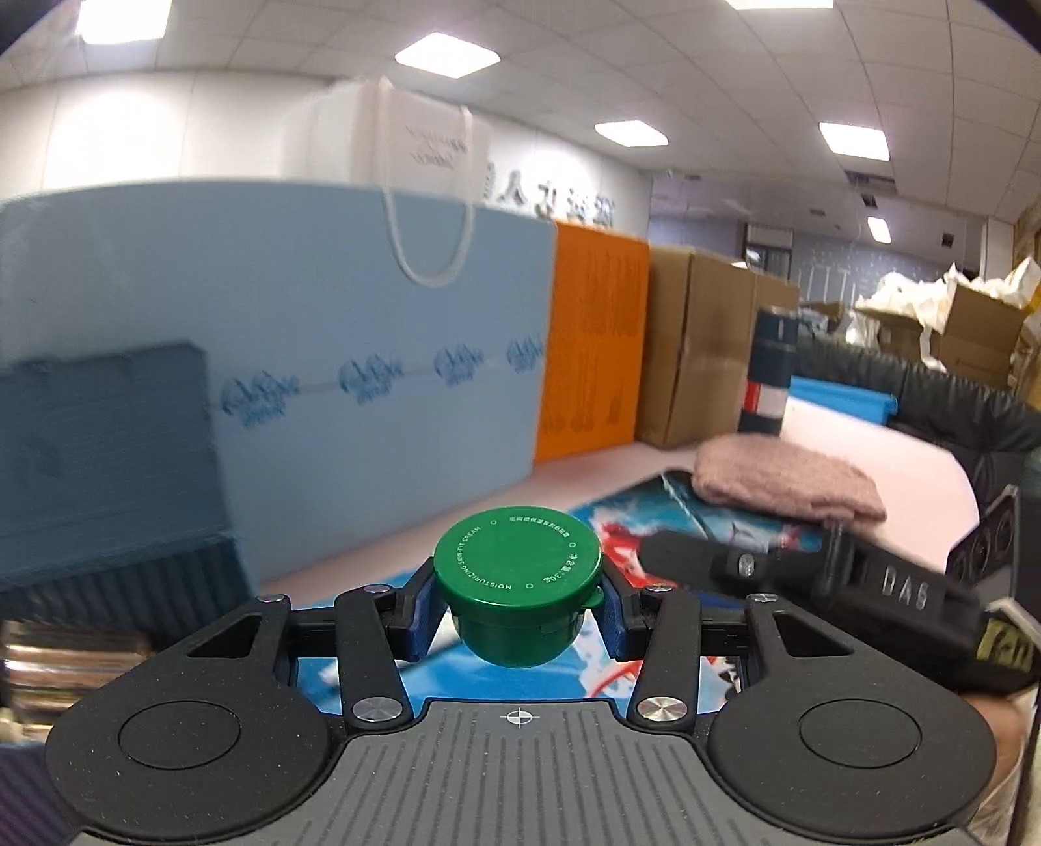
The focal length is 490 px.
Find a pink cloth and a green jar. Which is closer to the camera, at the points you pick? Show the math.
Pink cloth: pixel (746, 471), depth ≈ 49.3 cm
Green jar: pixel (518, 574), depth ≈ 11.8 cm
Compare the depths: 11.8 < 49.3
Closer: green jar
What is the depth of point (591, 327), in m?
0.57
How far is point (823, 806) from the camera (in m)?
0.04
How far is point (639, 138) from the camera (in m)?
4.17
